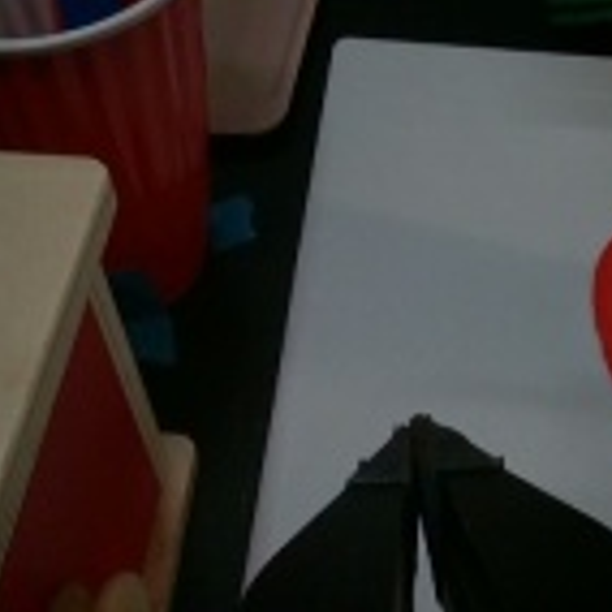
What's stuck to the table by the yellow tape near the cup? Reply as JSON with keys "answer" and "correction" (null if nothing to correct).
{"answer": null, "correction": "the tape pieces near the cup are blue, not yellow"}
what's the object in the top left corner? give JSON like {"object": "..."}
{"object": "red cup with a white rim"}
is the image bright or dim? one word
Dim
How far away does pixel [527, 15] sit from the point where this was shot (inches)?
Roughly 15.0 in from the viewpoint.
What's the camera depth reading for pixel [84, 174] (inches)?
About 6.9 in from the camera.
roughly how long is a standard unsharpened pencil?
About 19 cm (7.5 in)
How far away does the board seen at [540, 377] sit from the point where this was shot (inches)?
10.0 in from the camera.
